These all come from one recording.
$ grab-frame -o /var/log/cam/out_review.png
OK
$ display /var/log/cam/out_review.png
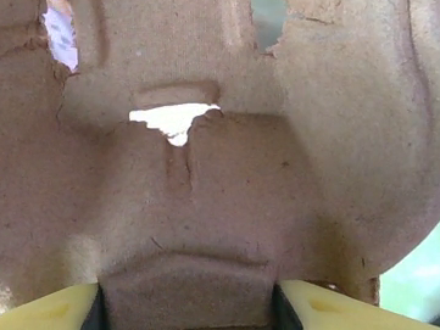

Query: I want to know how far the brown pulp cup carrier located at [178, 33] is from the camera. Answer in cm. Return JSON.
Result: {"result_cm": 10.0}
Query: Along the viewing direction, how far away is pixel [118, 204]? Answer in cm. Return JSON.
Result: {"result_cm": 9.2}
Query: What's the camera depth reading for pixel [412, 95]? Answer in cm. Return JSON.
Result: {"result_cm": 8.1}
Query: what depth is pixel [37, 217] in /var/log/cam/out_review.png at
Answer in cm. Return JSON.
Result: {"result_cm": 8.9}
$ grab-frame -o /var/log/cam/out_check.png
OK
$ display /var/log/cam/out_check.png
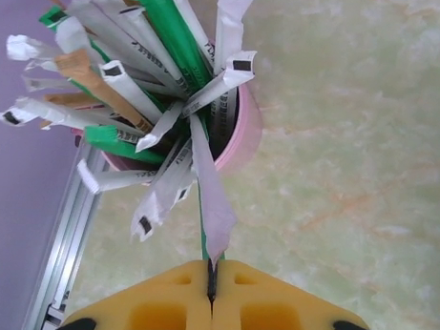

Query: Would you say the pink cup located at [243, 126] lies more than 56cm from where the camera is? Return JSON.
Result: {"result": false}
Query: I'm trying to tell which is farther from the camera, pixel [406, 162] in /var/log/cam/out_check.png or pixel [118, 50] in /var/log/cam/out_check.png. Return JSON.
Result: {"result": "pixel [406, 162] in /var/log/cam/out_check.png"}
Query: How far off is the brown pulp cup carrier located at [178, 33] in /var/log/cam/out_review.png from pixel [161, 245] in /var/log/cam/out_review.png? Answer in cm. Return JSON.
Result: {"result_cm": 4.5}
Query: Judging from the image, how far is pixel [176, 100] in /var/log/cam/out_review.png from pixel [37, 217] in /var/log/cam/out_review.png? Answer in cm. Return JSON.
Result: {"result_cm": 3.9}
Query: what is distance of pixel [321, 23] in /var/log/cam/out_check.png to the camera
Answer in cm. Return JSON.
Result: {"result_cm": 37.6}
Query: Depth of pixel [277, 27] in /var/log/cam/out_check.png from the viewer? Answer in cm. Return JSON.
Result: {"result_cm": 38.4}
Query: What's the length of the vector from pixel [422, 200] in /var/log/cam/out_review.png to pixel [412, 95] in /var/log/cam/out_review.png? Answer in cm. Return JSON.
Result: {"result_cm": 2.0}
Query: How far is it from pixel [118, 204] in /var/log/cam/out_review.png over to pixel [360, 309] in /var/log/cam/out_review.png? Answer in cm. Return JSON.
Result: {"result_cm": 4.6}
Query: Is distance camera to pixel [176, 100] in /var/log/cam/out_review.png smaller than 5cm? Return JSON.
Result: {"result": false}
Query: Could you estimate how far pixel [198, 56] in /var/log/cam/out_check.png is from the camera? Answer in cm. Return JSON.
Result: {"result_cm": 23.2}
